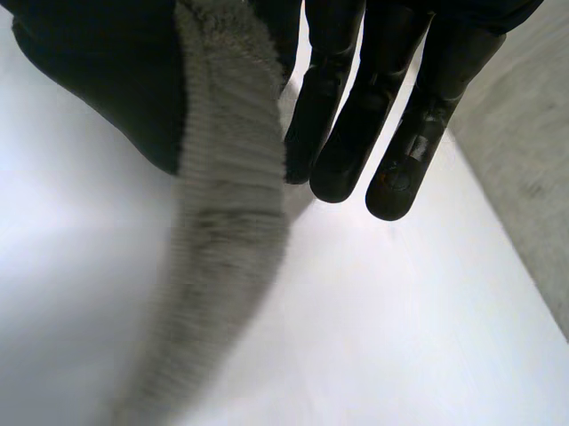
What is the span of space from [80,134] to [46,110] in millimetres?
25

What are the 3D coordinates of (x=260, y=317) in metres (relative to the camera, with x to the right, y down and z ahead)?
(-0.016, 0.079, 0.258)

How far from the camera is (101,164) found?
0.750 feet

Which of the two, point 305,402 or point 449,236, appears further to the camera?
point 449,236

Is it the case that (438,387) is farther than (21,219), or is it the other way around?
(438,387)

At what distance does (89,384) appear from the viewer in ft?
0.60

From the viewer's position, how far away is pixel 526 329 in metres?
0.51

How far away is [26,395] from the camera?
0.561 feet

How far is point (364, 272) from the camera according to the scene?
344mm

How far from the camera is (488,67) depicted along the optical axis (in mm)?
618

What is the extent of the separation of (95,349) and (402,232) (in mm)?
335

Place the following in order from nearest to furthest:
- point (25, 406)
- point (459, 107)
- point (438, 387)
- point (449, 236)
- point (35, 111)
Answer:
point (25, 406) → point (35, 111) → point (438, 387) → point (449, 236) → point (459, 107)

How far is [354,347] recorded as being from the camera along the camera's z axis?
11.67 inches

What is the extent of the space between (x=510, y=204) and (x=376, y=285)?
1.387ft

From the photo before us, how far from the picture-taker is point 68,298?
0.19 meters

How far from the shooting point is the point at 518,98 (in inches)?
23.24

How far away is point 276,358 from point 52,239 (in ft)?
0.54

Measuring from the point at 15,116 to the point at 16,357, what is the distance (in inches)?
5.54

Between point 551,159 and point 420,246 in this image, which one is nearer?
point 420,246

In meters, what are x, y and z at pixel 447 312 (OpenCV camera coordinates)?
(0.191, 0.118, 0.399)

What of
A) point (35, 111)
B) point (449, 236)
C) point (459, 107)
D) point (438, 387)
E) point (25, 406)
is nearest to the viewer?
point (25, 406)

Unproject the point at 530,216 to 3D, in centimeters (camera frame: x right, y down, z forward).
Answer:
(42.9, 1.0, 59.8)

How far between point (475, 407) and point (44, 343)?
0.39 m
